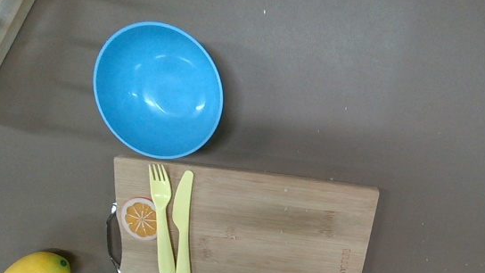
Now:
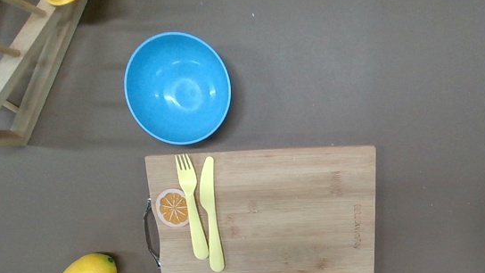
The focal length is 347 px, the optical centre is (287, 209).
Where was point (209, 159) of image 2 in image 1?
[189, 173]
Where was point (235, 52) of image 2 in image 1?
[236, 53]
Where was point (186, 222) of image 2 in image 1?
[154, 237]
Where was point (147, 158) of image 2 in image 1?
[116, 159]
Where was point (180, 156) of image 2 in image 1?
[154, 165]
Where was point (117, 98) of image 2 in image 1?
[87, 82]
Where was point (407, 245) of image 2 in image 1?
out of view
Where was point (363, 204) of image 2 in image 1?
[353, 250]
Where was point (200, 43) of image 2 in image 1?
[192, 41]
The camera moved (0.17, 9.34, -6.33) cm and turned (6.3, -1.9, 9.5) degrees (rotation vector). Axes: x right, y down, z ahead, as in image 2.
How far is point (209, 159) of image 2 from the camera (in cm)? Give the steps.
In image 1: (189, 173)
Lens distortion: small
With the camera's turn undone = (189, 173) rotated by (-6.3, 1.9, -9.5) degrees = (200, 227)
Shift in y = 227 - 159 = 68 px
Pixels from centre = 227 - 209 = 18 px
Depth = (focal length · move down - pixels from centre · move ahead) / shift = (347 · 9.34 - 18 · (-6.33)) / 68 = (3240.98 - (-113.94)) / 68 = 3354.92 / 68 = 49.3 cm
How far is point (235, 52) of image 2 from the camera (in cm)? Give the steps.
In image 1: (236, 53)
Lens distortion: small
With the camera's turn undone = (236, 53) rotated by (-6.3, 1.9, -9.5) degrees = (229, 106)
Shift in y = 106 - 52 = 54 px
Pixels from centre = 106 - 209 = -103 px
Depth = (focal length · move down - pixels from centre · move ahead) / shift = (347 · 9.34 - (-103) · (-6.33)) / 54 = (3240.98 - 651.99) / 54 = 2588.99 / 54 = 47.9 cm
